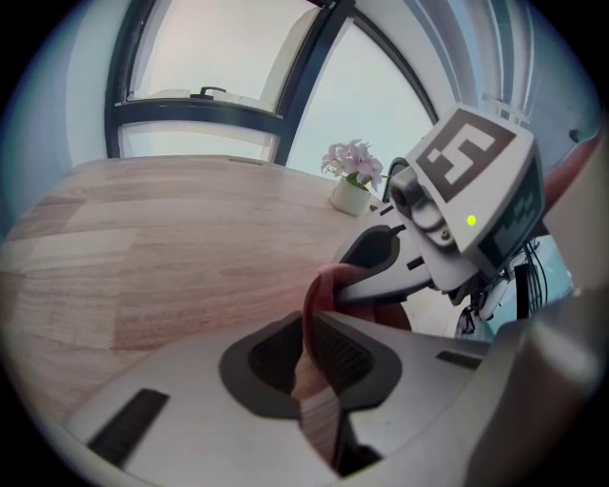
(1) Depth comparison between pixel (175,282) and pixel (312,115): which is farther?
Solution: pixel (312,115)
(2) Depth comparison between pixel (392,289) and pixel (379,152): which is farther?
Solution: pixel (379,152)
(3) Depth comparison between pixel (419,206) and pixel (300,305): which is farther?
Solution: pixel (300,305)
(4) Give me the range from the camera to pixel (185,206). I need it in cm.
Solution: 19.2 cm
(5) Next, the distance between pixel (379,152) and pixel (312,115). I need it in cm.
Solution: 68.5 cm
